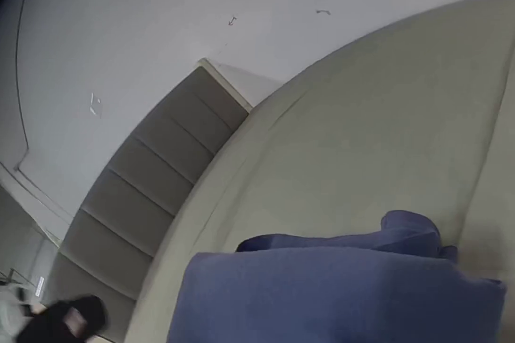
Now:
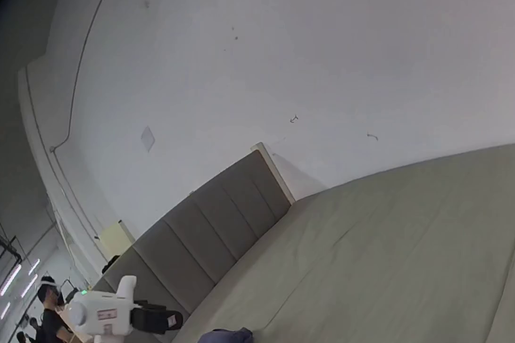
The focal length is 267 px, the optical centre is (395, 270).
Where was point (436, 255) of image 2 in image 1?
[397, 84]
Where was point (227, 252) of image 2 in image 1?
[182, 180]
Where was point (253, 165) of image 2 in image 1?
[198, 83]
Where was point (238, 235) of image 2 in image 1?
[192, 159]
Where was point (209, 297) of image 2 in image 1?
[169, 233]
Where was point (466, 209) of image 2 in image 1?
[439, 39]
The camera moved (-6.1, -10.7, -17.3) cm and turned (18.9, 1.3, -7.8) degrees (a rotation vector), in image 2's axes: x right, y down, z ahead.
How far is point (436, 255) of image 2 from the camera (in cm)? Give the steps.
Match in image 1: (397, 84)
Lens distortion: too large to triangulate
Depth ≈ 54.5 cm
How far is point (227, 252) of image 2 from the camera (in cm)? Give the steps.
Match in image 1: (182, 180)
Lens distortion: too large to triangulate
Depth ≈ 100.2 cm
